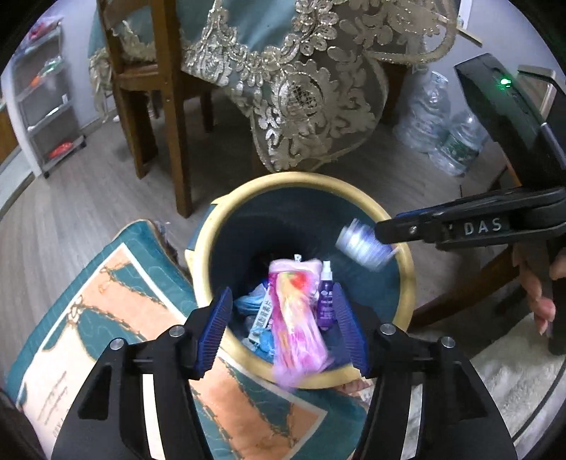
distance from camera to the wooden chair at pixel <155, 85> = 30.6 centimetres
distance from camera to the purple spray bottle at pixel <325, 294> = 39.4 centimetres
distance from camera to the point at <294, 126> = 23.2 centimetres
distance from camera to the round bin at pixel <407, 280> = 23.2 centimetres
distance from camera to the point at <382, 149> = 92.5 centimetres
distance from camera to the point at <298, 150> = 25.8 centimetres
